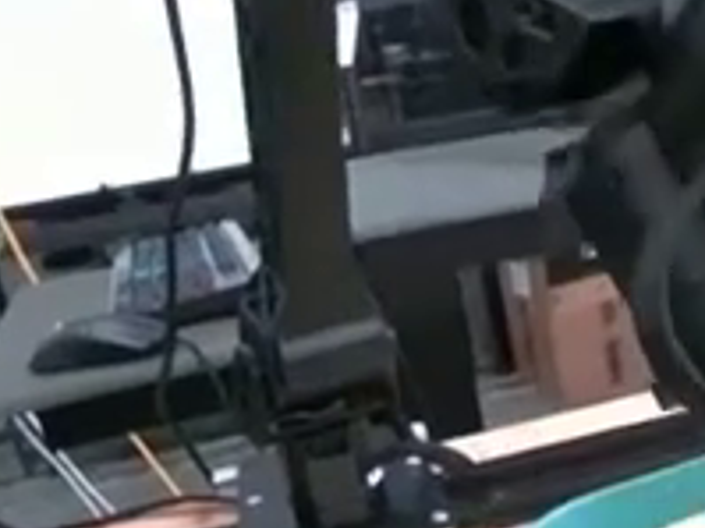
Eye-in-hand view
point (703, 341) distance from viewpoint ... 10.9 inches
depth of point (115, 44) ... 112.0 inches
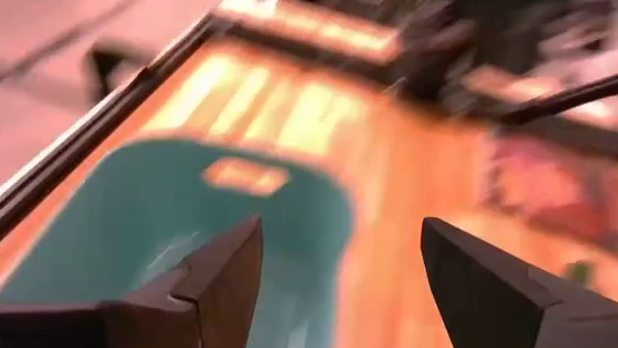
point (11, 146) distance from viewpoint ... 57.5 inches
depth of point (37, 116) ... 62.6 inches
